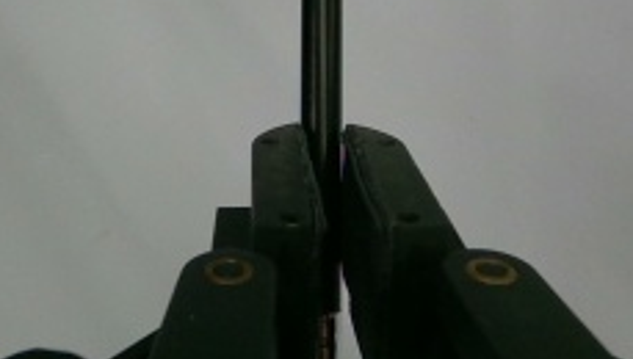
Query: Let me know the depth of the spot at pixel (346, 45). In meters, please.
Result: 0.23
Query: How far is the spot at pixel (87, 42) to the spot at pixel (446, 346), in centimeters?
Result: 21
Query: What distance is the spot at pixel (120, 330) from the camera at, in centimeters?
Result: 21
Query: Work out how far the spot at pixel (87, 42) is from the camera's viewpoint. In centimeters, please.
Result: 24
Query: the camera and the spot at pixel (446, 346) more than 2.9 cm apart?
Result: yes
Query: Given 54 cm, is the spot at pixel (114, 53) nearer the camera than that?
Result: yes
